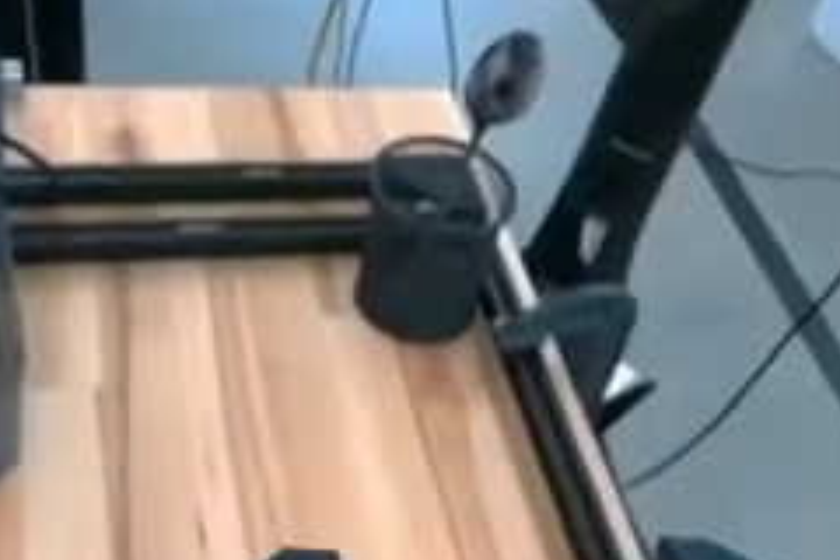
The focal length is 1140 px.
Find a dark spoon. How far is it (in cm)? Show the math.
Position in the image: (495, 78)
Endpoints: (462, 104), (544, 57)
Size in the image = √((544 - 462)² + (104 - 57)²) = 95 px
Actual size ≈ 6.0 cm
Depth = focal length · actual size / size in the image = 1140 · 6.0 / 95 = 72.0 cm
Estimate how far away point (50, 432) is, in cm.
63.6
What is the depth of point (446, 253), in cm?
69.8
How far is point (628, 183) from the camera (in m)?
1.743
